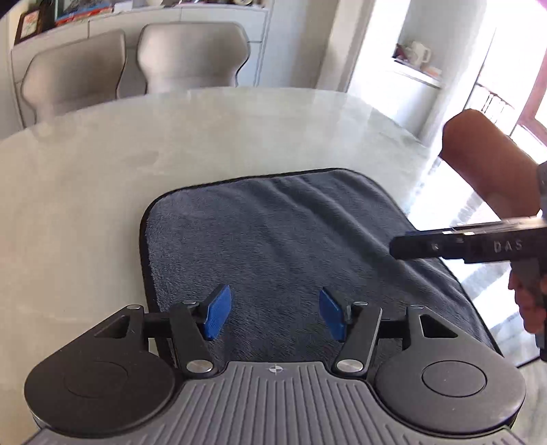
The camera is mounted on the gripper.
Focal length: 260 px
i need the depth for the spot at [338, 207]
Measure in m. Roughly 0.249 meters from the viewpoint.
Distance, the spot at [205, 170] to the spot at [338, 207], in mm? Straight line: 142 millimeters.
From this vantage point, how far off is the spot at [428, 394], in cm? Roughly 4.7 centimeters from the viewpoint.
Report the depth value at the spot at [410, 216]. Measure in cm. It's roughly 27.7 centimeters from the lens.
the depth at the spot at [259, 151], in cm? It's roughly 30.5 centimeters from the lens.
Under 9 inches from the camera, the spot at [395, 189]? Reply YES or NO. NO.
